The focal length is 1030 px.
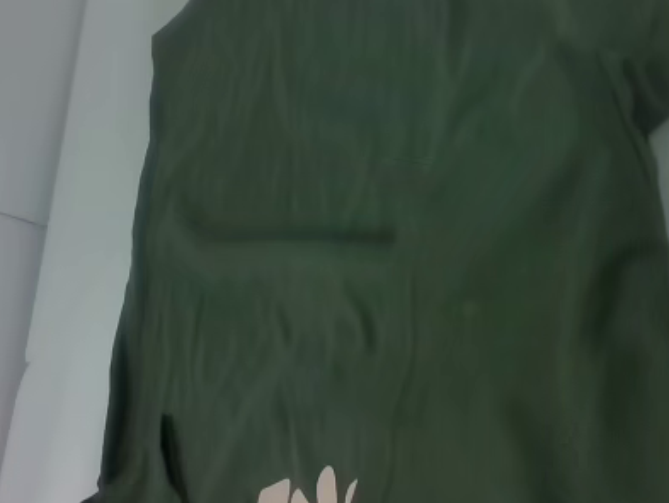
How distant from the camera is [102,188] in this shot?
95.2 centimetres

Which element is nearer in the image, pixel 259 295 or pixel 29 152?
pixel 259 295

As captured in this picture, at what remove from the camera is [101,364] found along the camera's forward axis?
787mm

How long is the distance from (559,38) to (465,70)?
0.059 meters

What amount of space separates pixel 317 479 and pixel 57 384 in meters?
0.541

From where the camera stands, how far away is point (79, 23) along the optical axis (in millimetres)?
1333

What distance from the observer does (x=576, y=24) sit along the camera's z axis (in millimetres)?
336

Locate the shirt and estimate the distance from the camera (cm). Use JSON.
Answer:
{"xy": [460, 258], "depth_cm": 35.7}

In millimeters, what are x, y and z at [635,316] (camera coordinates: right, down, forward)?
(81, 17, 278)

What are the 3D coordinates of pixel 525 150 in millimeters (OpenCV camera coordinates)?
(63, -33, 339)

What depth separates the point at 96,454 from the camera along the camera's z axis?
0.726 metres

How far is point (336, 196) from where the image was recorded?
0.471m

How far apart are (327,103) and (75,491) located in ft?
1.260

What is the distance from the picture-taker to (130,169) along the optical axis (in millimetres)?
870

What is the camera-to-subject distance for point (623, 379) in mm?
275

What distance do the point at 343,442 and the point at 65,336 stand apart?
57.7 centimetres

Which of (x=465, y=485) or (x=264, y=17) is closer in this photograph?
(x=465, y=485)

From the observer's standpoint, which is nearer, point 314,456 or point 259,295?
point 314,456
